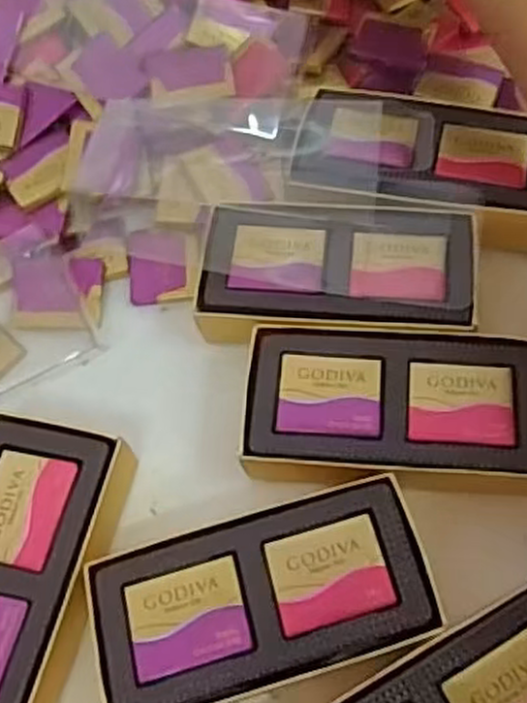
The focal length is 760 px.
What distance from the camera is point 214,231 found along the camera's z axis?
32.6cm

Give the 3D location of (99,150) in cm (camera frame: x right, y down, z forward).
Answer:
(-7.7, -9.5, 36.0)

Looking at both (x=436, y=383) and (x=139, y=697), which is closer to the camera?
(x=139, y=697)

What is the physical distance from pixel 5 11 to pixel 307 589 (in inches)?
11.90

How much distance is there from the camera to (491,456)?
0.278 meters

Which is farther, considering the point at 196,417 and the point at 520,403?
the point at 196,417

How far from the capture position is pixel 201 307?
31.3cm

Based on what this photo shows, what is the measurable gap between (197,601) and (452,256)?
0.166 m

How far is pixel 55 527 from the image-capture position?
0.286 meters

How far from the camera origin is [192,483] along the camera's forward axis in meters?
0.318

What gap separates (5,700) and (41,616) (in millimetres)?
27

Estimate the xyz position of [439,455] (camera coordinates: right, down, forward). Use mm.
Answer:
(66, 38, 281)

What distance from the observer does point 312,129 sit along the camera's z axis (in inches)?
13.36

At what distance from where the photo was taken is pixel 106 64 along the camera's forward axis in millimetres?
369

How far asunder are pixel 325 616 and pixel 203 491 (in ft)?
0.256

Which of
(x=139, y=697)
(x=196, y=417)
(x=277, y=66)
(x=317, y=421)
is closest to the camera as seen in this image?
(x=139, y=697)

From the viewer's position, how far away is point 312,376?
11.63 inches

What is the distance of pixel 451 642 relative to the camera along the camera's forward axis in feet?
0.832

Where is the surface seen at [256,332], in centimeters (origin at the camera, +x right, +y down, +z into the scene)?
(-0.3, -0.8, 30.5)

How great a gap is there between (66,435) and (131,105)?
0.162 meters

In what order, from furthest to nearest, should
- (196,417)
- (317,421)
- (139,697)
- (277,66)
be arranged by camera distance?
1. (277,66)
2. (196,417)
3. (317,421)
4. (139,697)

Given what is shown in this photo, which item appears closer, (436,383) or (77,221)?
(436,383)

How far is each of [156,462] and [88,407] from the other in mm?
39
